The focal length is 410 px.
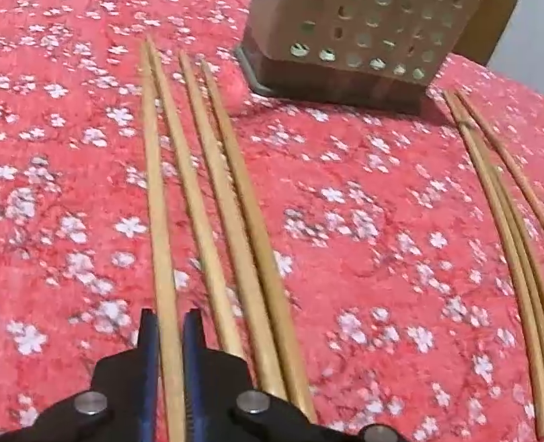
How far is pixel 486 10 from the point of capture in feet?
4.95

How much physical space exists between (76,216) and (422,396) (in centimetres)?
14.8

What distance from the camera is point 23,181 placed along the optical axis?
5.58 inches

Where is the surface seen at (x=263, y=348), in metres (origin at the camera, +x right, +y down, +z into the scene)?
(-0.001, 0.041, 0.130)

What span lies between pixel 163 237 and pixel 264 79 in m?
0.12

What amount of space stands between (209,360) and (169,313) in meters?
0.03

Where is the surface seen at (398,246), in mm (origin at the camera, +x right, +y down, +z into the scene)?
(58, 11, 183)

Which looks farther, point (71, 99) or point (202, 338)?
point (71, 99)

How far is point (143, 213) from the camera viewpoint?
152 mm

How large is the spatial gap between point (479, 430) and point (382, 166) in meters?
0.14

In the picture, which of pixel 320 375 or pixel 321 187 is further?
pixel 321 187

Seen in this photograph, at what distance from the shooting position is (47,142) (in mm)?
158

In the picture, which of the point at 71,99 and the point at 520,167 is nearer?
the point at 71,99

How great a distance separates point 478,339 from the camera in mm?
166

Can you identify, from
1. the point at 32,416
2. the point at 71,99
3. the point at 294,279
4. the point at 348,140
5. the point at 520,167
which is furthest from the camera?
the point at 520,167

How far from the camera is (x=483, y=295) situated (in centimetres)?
18.4

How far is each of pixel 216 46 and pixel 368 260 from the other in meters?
0.17

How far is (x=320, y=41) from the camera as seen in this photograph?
0.690ft

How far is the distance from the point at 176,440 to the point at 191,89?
0.17 meters

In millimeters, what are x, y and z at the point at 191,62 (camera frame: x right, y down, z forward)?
(-44, -93, 227)

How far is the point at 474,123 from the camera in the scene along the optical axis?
303mm

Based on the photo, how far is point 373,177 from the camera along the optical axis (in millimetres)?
209

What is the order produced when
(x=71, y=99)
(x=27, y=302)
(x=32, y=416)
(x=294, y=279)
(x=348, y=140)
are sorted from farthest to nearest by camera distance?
(x=348, y=140) > (x=71, y=99) > (x=294, y=279) > (x=27, y=302) > (x=32, y=416)
